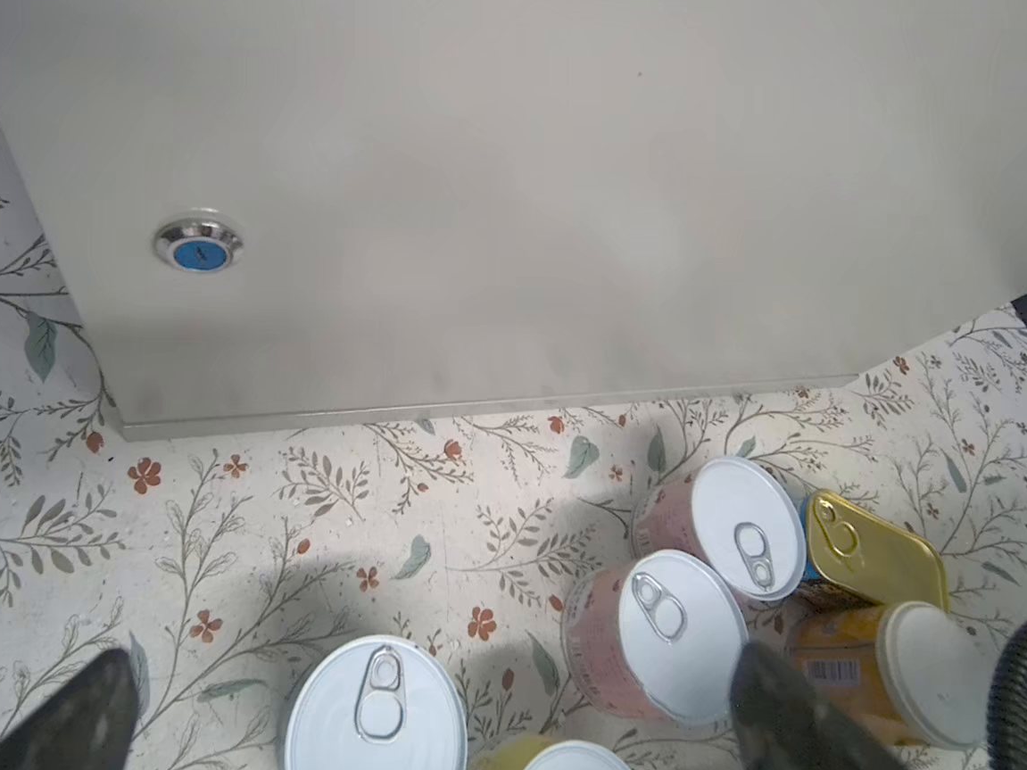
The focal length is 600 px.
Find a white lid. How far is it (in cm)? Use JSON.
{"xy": [373, 749], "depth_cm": 24.4}
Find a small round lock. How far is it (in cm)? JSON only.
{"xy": [201, 244], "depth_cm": 18.7}
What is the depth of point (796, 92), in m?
0.178
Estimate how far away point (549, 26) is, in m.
0.144
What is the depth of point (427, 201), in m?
0.193
